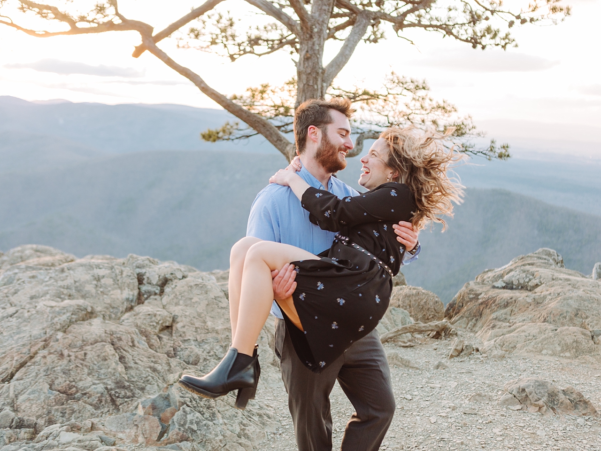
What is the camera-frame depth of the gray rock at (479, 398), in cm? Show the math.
Edges: (469, 398), (489, 400)
True size across the view ≈ 16.6 cm
Apparent size = √((489 - 469)² + (400 - 398)²) = 20 px
Focal length ≈ 450 px
Distance = focal length × true size / apparent size = 450 × 16.6 / 20 = 373.5 cm
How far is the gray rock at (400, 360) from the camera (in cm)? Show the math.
Edges: (388, 362), (419, 367)
True size across the view ≈ 31.5 cm
Apparent size = √((419 - 388)² + (367 - 362)²) = 31 px
Distance = focal length × true size / apparent size = 450 × 31.5 / 31 = 457.3 cm
